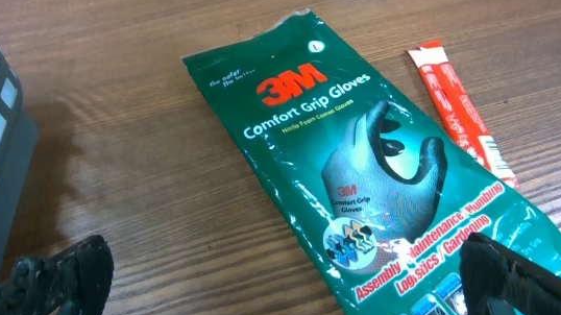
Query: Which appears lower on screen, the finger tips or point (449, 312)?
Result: Point (449, 312) is lower in the picture.
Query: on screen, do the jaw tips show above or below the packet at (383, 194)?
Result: In the image, the jaw tips are below the packet at (383, 194).
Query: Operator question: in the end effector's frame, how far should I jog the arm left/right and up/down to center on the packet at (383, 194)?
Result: Move 61 millimetres to the right and 59 millimetres down.
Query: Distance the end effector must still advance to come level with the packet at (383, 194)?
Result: Something like 107 millimetres.
